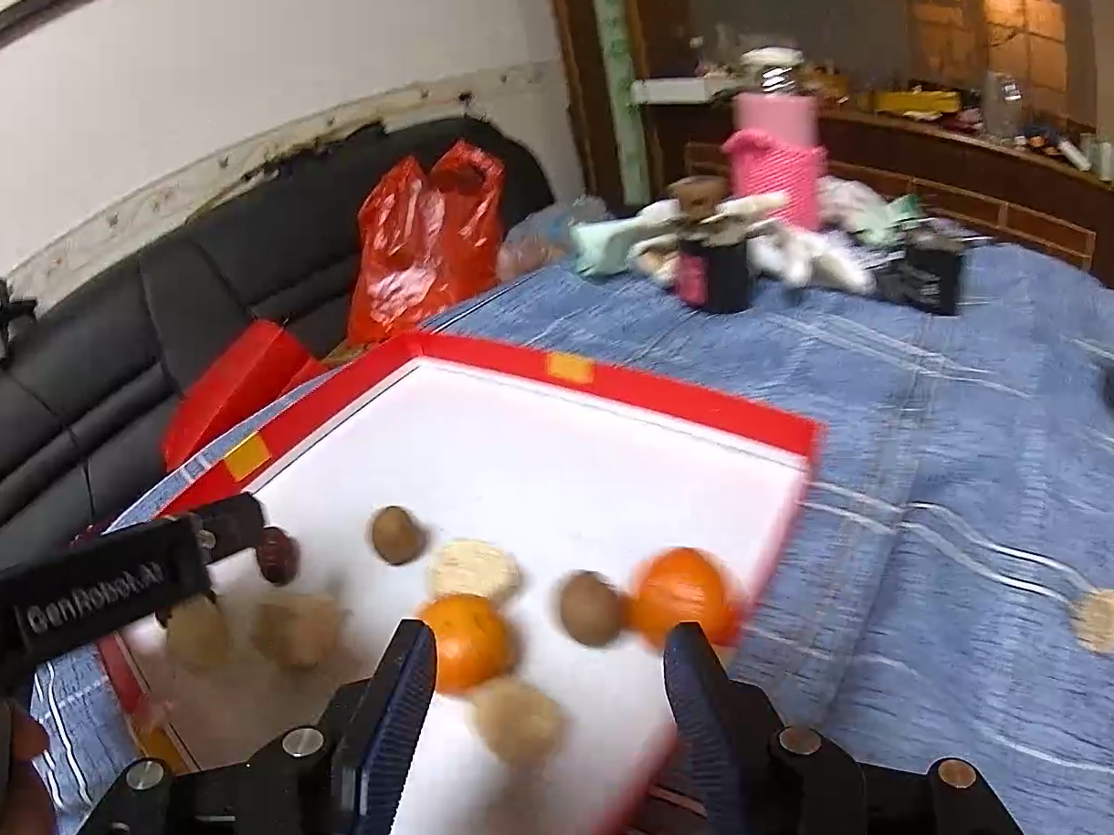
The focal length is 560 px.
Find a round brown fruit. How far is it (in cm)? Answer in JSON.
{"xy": [589, 609], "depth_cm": 17.6}
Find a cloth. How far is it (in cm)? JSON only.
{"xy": [985, 481], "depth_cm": 20.3}
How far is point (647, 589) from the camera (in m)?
0.17
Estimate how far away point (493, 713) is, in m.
0.15
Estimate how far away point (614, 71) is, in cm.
130.1
